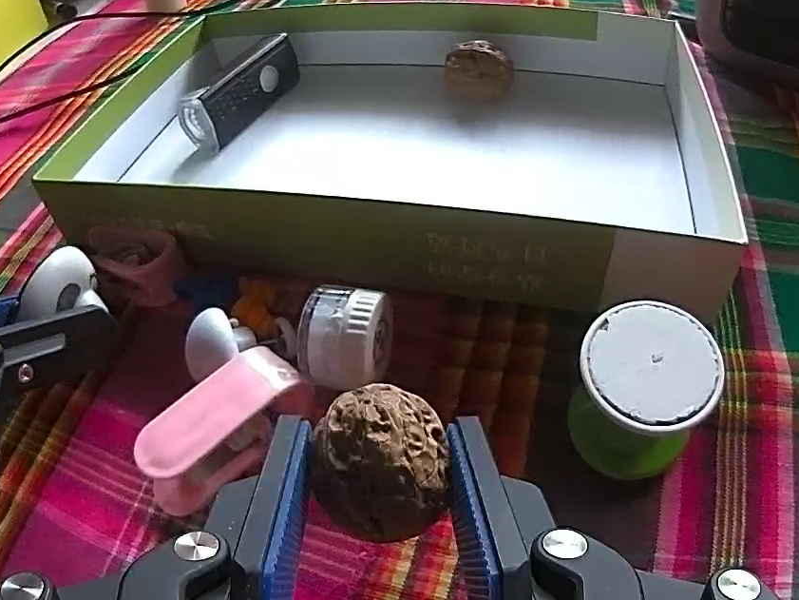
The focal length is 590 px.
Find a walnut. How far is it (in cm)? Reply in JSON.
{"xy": [383, 468], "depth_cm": 10.0}
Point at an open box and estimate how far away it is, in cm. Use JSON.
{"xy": [396, 223], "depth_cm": 15.8}
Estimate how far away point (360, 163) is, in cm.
22.6
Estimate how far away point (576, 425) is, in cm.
13.8
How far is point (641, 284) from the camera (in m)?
0.148
